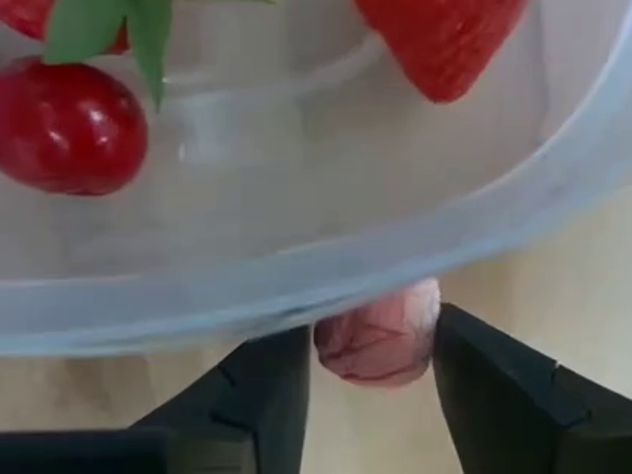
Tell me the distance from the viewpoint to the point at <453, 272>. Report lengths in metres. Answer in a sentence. It's 0.116 meters away.
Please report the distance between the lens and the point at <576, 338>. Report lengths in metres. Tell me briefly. 0.120 meters, roughly.
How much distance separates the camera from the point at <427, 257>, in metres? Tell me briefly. 0.114 meters, roughly.
